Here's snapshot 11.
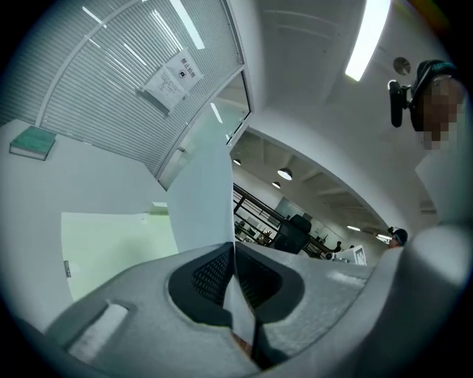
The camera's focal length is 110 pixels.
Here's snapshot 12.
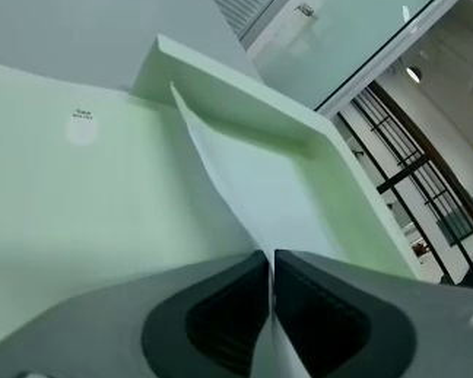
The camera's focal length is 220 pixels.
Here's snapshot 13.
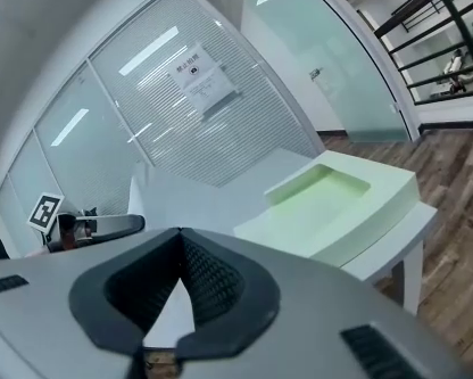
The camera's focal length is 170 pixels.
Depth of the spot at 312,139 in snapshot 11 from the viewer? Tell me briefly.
It's about 1759 mm away.
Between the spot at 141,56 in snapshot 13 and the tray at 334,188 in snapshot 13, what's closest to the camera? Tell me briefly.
The tray at 334,188 in snapshot 13 is in front.
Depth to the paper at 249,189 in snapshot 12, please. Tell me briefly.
I'd say 192 mm.
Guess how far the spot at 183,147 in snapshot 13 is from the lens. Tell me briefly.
Somewhere near 1197 mm.
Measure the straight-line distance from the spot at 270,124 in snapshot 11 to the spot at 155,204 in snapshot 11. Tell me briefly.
Best guess: 2320 mm.
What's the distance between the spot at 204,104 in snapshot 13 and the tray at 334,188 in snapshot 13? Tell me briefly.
I'd say 1003 mm.
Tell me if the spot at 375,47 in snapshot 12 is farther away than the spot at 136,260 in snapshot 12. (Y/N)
Y
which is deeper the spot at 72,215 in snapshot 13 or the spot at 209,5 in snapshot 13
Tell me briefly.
The spot at 209,5 in snapshot 13 sits farther back.
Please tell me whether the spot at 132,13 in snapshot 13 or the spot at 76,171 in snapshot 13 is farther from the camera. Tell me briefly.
It's the spot at 76,171 in snapshot 13.
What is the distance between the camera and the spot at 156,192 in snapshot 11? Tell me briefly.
I'd estimate 554 mm.
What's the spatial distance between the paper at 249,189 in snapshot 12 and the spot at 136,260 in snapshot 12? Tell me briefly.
My estimate is 106 mm.
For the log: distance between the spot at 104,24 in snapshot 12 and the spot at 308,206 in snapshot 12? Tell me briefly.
I get 307 mm.
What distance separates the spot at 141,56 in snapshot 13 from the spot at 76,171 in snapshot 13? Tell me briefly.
1269 mm or so.
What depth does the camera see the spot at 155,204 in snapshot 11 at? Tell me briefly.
About 379 mm from the camera.
